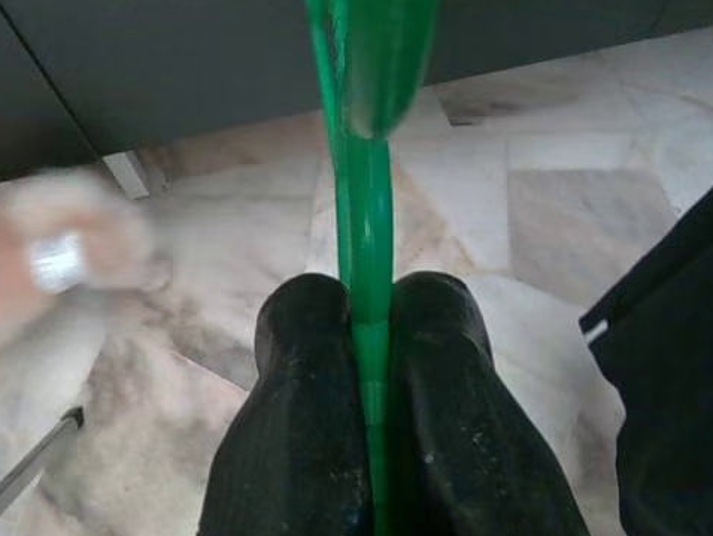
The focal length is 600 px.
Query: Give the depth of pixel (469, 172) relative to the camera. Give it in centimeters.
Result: I'd say 97.2 centimeters.
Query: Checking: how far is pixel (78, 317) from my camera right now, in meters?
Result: About 0.896 meters from the camera.
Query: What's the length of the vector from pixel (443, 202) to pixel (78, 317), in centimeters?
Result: Around 59.3 centimeters, point to point.
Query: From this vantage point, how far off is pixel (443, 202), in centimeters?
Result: 95.1 centimeters or so.
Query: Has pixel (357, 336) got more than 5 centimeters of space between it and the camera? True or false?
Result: true
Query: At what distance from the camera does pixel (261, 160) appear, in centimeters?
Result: Around 100.8 centimeters.
